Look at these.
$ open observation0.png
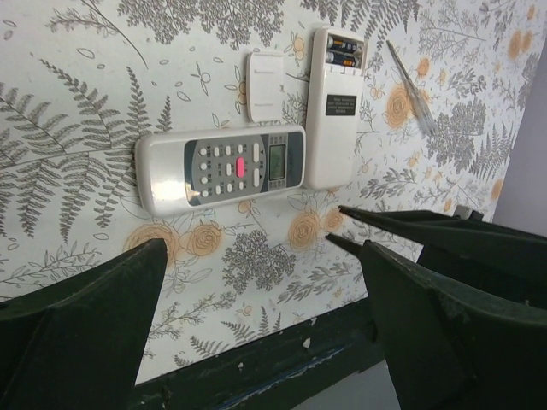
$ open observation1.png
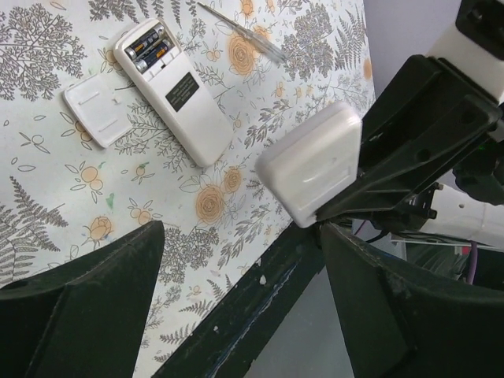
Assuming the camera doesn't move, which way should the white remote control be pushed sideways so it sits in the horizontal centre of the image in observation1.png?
right
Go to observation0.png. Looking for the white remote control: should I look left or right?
left
